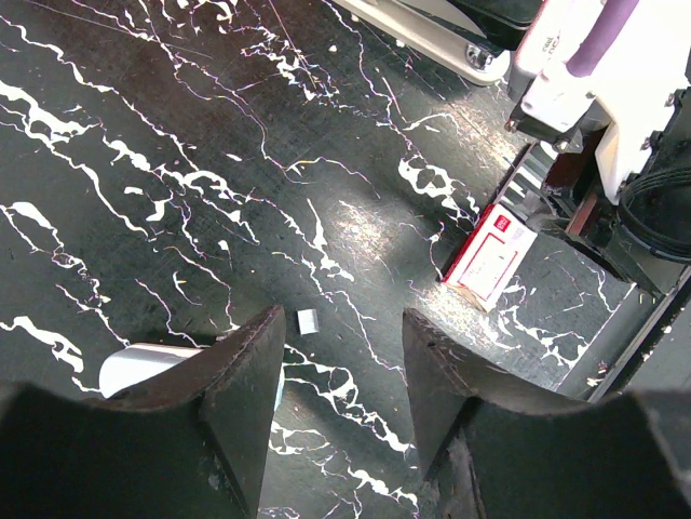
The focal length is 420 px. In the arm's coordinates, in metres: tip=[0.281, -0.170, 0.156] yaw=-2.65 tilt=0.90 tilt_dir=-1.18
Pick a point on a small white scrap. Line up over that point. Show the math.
Small white scrap: at (308, 323)
Where the gripper would land: (317, 296)
Error right in the image ~ -0.007 m
Error up in the image ~ -0.019 m
Image right, in the arm's axes = (cos(yaw), sin(yaw)) = (cos(-2.65), sin(-2.65)) = (-0.882, -0.472)
Image up, in the arm's axes = (-sin(yaw), cos(yaw)) = (0.472, -0.882)
Move = error right * image right + error up * image up = -0.007 * (-0.882, -0.472) + (-0.019) * (0.472, -0.882) = (-0.003, 0.020) m
New position = tip + move = (0.281, -0.170) + (-0.003, 0.020) = (0.278, -0.150) m
Distance to move = sqrt((-0.003)**2 + 0.020**2) = 0.02022 m
Lined up to begin with (within 0.02 m)? 0.02022 >= 0.02, so no
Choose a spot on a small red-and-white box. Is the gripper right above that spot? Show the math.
Small red-and-white box: at (495, 249)
Where the gripper would land: (317, 296)
Error right in the image ~ 0.125 m
Error up in the image ~ 0.034 m
Image right, in the arm's axes = (cos(yaw), sin(yaw)) = (cos(-2.65), sin(-2.65)) = (-0.882, -0.472)
Image up, in the arm's axes = (-sin(yaw), cos(yaw)) = (0.472, -0.882)
Move = error right * image right + error up * image up = 0.125 * (-0.882, -0.472) + 0.034 * (0.472, -0.882) = (-0.094, -0.089) m
New position = tip + move = (0.281, -0.170) + (-0.094, -0.089) = (0.187, -0.259) m
Distance to move = sqrt((-0.094)**2 + (-0.089)**2) = 0.129 m
Lined up (within 0.02 m)? 0.129 >= 0.02, so no
